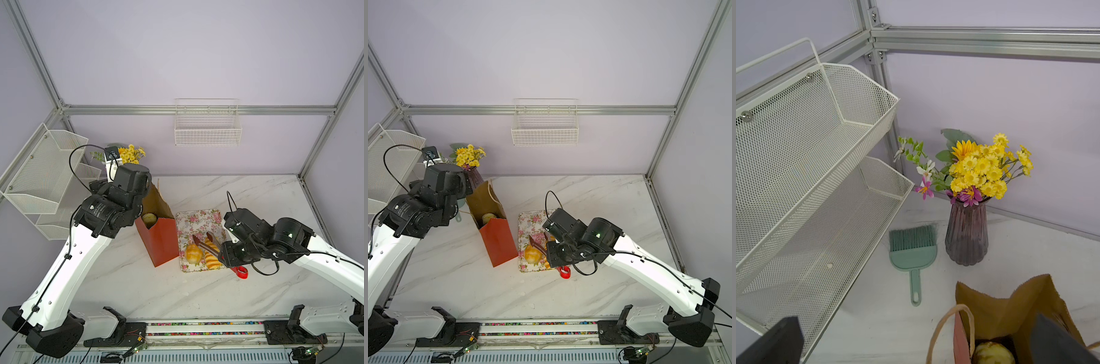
Must the end effector translate rightward to align with the pale bun at pixel (995, 361)?
Answer: Yes
Am I supposed to move up or down in my camera frame to point at the pale bun at pixel (995, 361)?
Answer: Down
